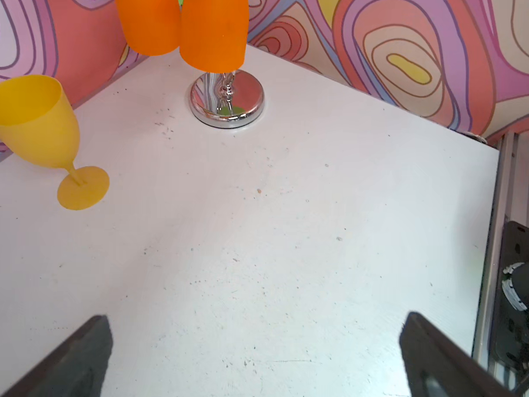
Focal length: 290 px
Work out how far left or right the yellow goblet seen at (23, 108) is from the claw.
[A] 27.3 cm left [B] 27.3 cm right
A
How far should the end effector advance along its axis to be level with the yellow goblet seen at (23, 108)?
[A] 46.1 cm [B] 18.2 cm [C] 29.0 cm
C
